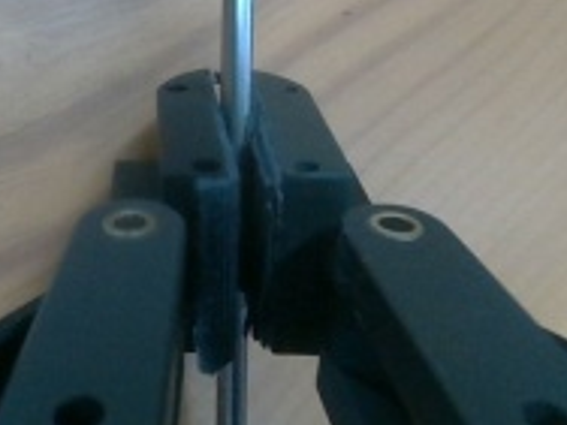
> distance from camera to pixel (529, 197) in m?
0.145
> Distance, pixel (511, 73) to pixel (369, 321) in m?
0.089
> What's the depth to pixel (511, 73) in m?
0.140
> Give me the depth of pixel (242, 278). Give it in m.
0.088
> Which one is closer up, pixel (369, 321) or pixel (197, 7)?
pixel (369, 321)
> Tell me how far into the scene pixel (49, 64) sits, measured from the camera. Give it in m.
0.098
